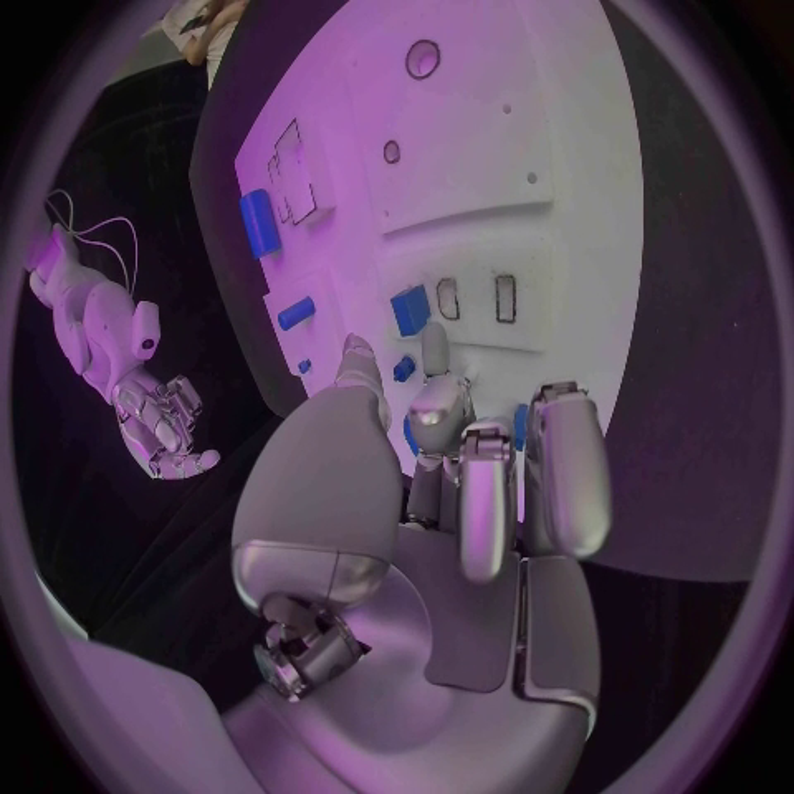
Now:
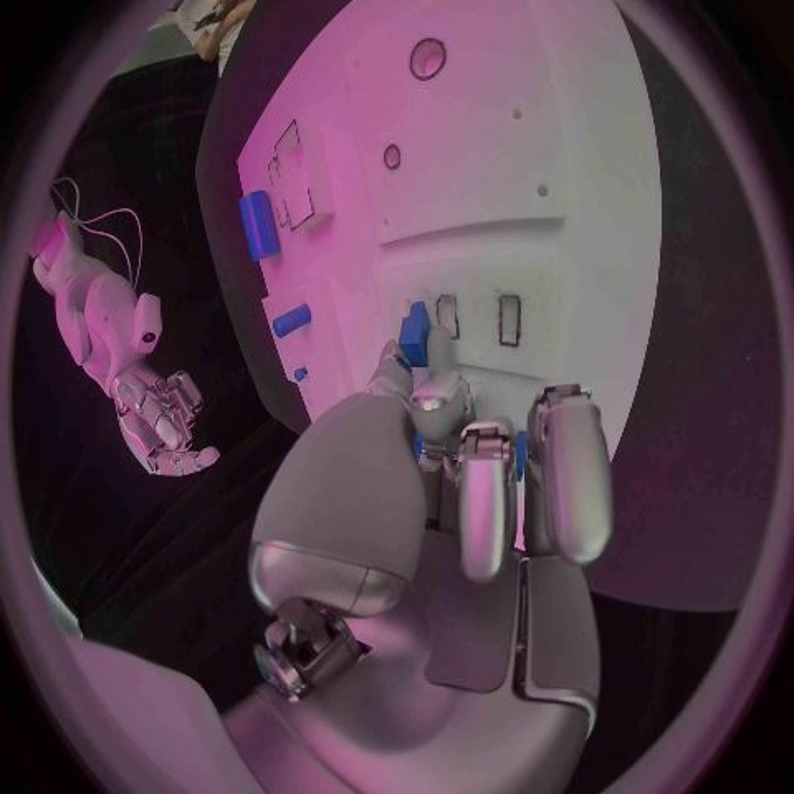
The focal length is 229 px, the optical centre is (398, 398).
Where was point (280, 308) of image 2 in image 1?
[282, 303]
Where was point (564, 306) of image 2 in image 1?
[556, 284]
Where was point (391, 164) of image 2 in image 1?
[390, 159]
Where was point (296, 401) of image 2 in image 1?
[300, 394]
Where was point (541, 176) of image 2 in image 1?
[530, 164]
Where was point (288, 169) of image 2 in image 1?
[289, 167]
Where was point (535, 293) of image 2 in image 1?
[528, 273]
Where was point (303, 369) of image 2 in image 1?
[307, 361]
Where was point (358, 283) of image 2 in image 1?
[360, 273]
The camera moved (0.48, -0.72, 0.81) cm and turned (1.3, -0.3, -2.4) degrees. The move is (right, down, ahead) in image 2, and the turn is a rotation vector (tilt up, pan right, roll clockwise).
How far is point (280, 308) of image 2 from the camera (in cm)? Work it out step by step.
Same point in image 1: (282, 303)
Lens distortion: too large to triangulate
Depth ≈ 23.5 cm
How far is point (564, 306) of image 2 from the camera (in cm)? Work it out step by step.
Same point in image 1: (556, 284)
Lens distortion: too large to triangulate
Depth ≈ 9.5 cm
